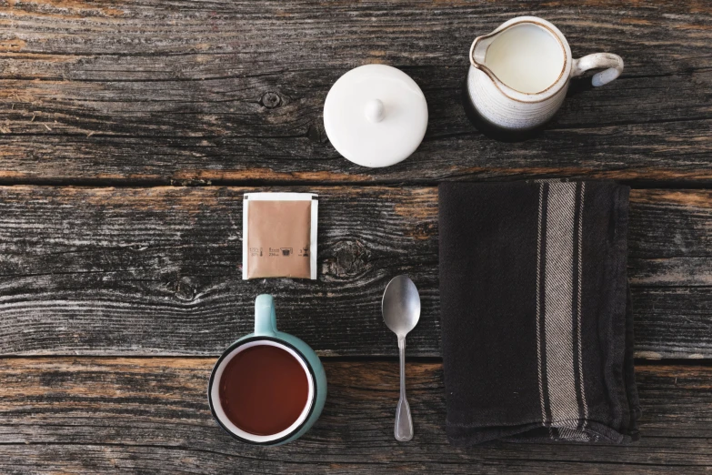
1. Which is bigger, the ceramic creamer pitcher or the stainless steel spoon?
stainless steel spoon
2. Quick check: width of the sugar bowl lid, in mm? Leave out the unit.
87
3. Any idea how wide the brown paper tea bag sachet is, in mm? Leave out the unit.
64
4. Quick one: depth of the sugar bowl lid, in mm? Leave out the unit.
548
